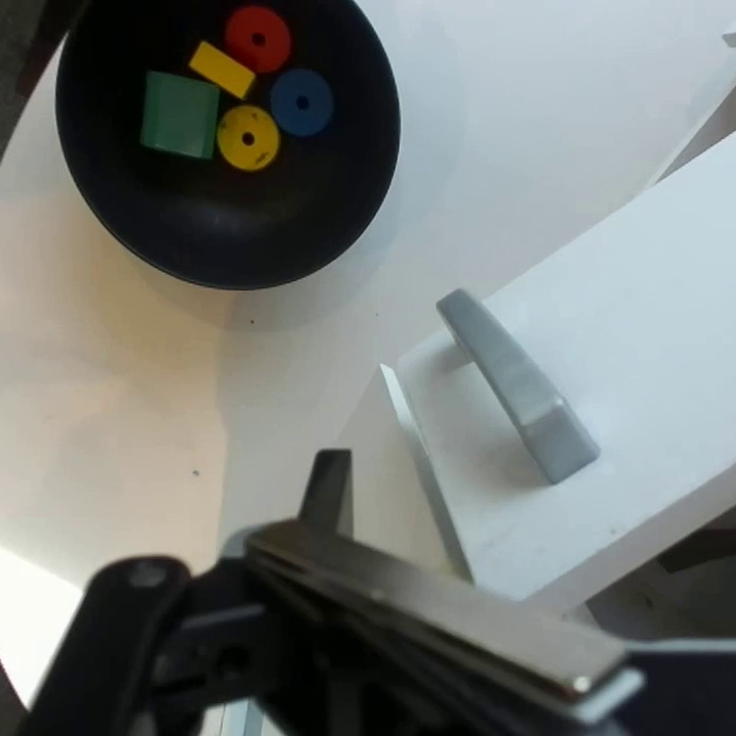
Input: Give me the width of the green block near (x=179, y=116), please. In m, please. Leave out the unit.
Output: 0.038
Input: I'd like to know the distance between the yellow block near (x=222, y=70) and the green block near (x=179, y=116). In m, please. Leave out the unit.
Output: 0.034
